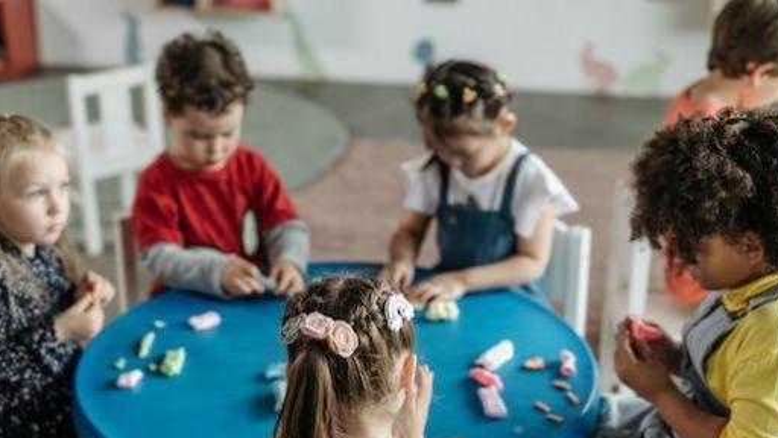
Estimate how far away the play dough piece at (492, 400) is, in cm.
158.0
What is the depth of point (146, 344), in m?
1.769
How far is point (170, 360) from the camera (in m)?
1.706
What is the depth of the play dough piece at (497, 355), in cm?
171.2
